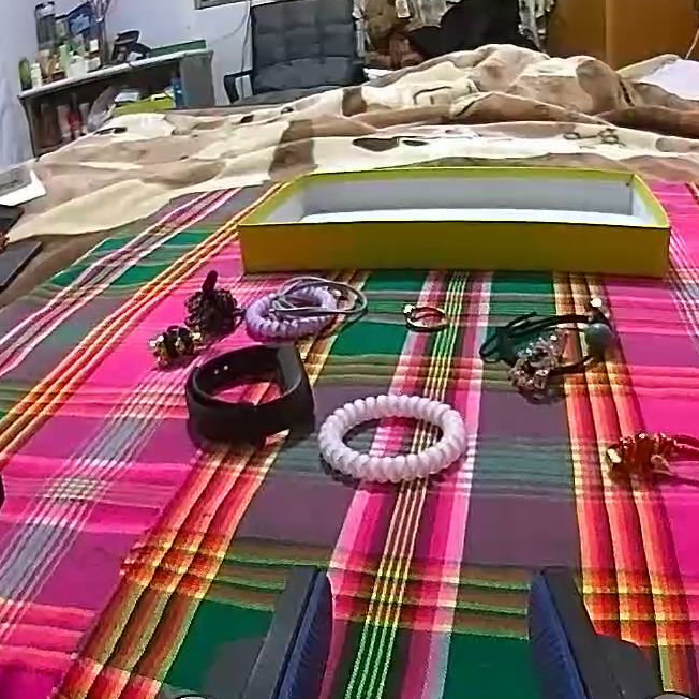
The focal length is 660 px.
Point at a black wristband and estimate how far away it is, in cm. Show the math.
Pixel: (218, 419)
Endpoints: (186, 401), (311, 386)
Apparent span = sqrt((311 - 186)^2 + (401 - 386)^2) = 126 px
True span ≈ 5.3 cm
Depth = focal length * true span / apparent span = 660 * 5.3 / 126 = 27.8 cm
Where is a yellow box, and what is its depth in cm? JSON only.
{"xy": [528, 202], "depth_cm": 51.7}
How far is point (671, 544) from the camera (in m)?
0.202
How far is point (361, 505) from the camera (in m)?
0.226
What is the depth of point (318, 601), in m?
0.110
